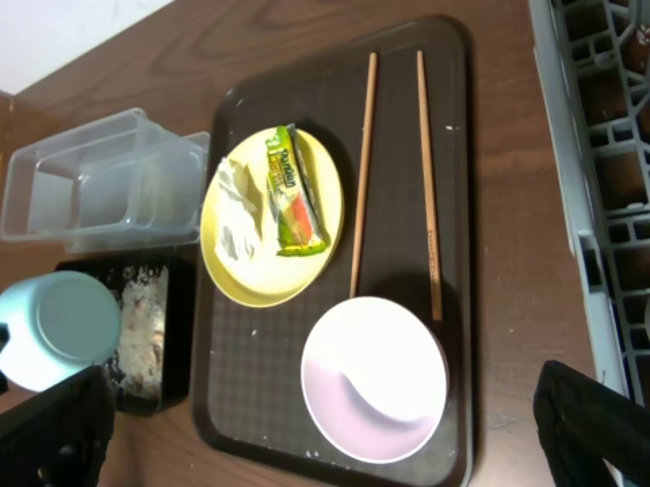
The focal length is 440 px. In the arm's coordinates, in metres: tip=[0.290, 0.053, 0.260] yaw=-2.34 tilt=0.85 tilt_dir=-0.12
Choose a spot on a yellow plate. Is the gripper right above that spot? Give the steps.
Yellow plate: at (263, 283)
Going straight down, the gripper lands at: (529, 356)
Offset right in the picture ≈ -0.245 m
Offset up in the picture ≈ 0.066 m
Picture right, in the arm's axes = (cos(yaw), sin(yaw)) = (cos(-2.34), sin(-2.34)) = (-0.696, -0.718)
Picture up, in the arm's axes = (-sin(yaw), cos(yaw)) = (0.718, -0.696)
Move = offset right × picture right + offset up × picture up = -0.245 × (-0.696, -0.718) + 0.066 × (0.718, -0.696) = (0.218, 0.130) m
Target = tip + move = (0.290, 0.053) + (0.218, 0.130) = (0.508, 0.183) m
Distance to move = √(0.218² + 0.130²) = 0.254 m
Lined up (within 0.02 m)? 0.254 ≥ 0.02, so no
